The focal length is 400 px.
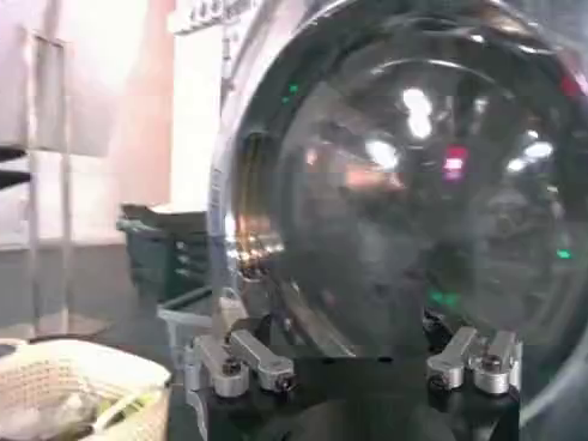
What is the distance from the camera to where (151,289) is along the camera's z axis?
1809 mm

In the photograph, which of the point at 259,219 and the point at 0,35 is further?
the point at 0,35

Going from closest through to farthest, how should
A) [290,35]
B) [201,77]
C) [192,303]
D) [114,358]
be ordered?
[290,35] → [114,358] → [192,303] → [201,77]

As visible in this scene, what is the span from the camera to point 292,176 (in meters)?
0.574

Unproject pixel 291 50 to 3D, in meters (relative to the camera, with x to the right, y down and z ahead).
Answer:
(-0.002, -0.204, 0.484)

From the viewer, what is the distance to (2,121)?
4.542ft

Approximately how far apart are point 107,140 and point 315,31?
4.806 feet

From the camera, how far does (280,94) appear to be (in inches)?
20.68

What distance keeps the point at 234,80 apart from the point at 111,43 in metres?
1.296

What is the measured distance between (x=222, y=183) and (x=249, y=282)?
0.493ft

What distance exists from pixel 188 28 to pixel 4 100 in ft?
2.994

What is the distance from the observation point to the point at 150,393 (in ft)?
2.550

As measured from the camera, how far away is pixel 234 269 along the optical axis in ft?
1.977

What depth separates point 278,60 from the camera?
1.634 ft

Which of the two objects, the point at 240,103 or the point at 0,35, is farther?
the point at 0,35

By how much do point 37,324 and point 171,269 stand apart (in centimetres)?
50.7

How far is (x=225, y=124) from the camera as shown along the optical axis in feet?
1.903

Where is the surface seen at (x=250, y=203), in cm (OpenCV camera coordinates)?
(-6.2, -2.5, 59.5)

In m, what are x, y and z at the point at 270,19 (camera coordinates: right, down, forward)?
(-0.029, -0.249, 0.500)

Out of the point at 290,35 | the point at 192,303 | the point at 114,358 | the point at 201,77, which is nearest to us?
the point at 290,35

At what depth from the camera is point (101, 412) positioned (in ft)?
2.599

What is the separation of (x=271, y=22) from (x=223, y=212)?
0.268 meters

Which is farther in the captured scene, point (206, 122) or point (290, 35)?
point (206, 122)
